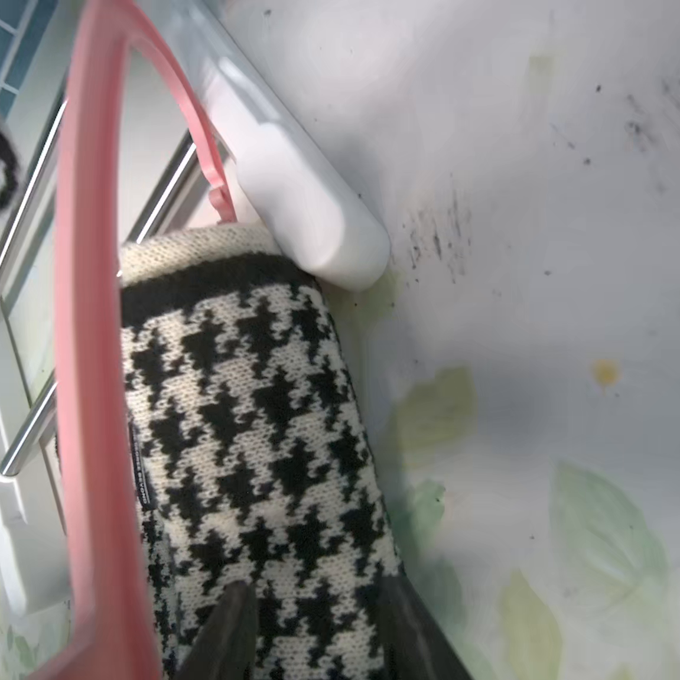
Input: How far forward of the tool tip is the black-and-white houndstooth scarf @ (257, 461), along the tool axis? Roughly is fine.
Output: about 51mm
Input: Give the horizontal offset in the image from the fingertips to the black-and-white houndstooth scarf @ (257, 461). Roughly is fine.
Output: left by 18mm
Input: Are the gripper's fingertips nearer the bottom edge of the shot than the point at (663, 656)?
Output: no
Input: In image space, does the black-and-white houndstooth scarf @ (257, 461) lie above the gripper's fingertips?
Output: yes
